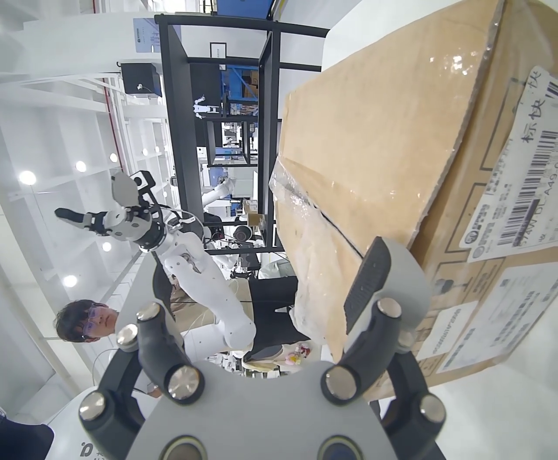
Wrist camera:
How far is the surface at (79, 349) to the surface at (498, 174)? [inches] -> 152.6 inches
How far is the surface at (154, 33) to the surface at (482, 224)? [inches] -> 191.8 inches
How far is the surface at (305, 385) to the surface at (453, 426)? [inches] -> 13.7 inches
